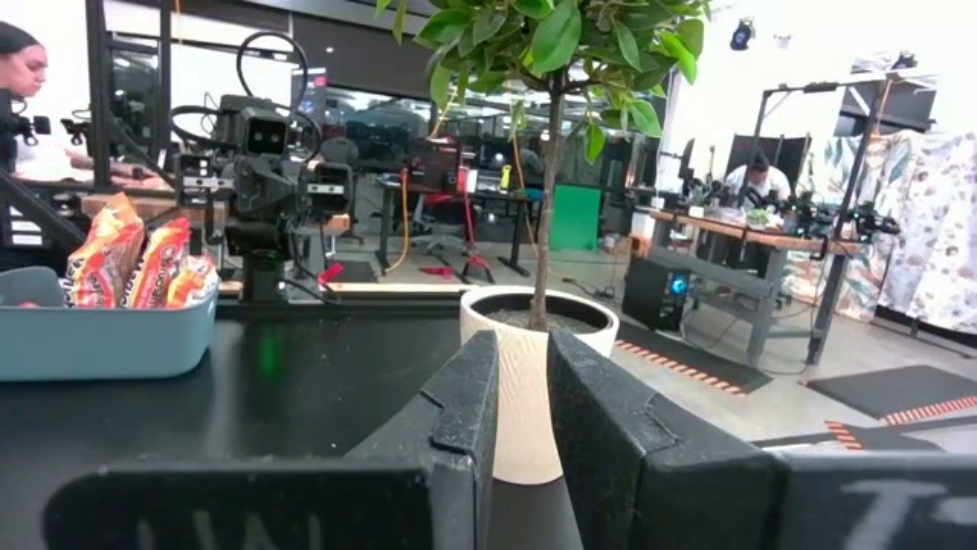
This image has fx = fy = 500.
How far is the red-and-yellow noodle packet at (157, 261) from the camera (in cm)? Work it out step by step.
Physical span ≈ 9.5 cm
Edge pixels: (141, 307), (173, 221)
Apparent span = √((173 − 141)² + (307 − 221)²) = 92 px
Depth = focal length × physical span / apparent span = 500 × 9.5 / 92 = 51.6 cm
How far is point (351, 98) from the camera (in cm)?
428.9
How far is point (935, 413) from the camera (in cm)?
278.9
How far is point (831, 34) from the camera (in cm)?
390.2
